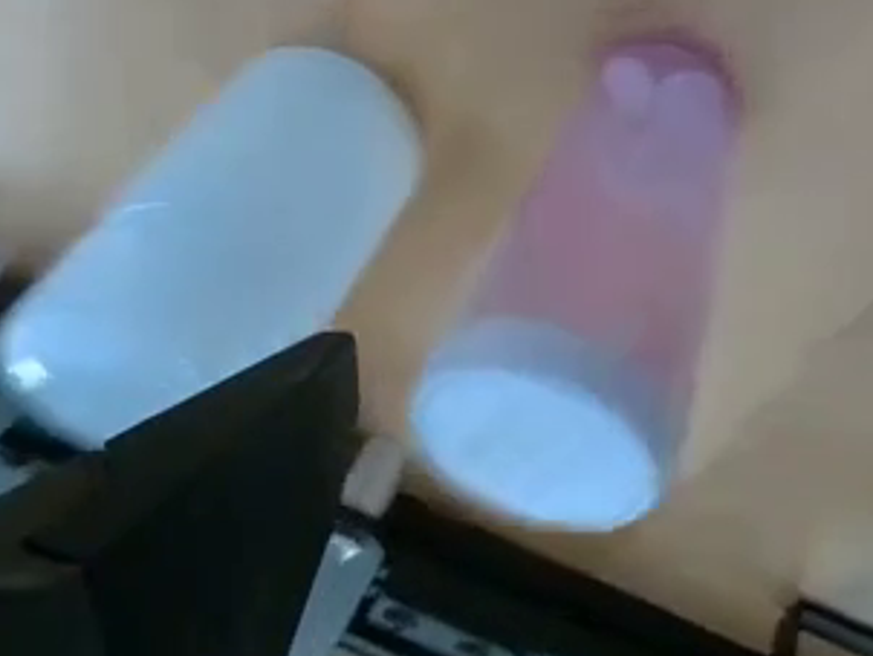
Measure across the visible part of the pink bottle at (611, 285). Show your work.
Physical size ~ 2.4 cm
Edge pixels: (511, 228), (701, 337)
Size in pixels = sqrt((701 - 511)**2 + (337 - 228)**2) = 219 px
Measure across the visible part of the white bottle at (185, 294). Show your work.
Physical size ~ 6.6 cm
Edge pixels: (52, 428), (389, 91)
Size in pixels = sqrt((389 - 52)**2 + (428 - 91)**2) = 477 px
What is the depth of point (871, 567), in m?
0.204
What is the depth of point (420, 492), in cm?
23.8
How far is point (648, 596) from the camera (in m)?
0.245
